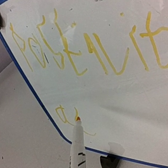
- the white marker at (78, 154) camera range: 4.5 inches.
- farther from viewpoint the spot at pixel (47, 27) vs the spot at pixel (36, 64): The spot at pixel (36, 64).
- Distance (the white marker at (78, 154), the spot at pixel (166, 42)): 3.5 inches.
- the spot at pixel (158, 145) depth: 6.2 inches.
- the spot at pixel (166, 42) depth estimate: 3.8 inches.
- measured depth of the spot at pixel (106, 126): 7.1 inches.
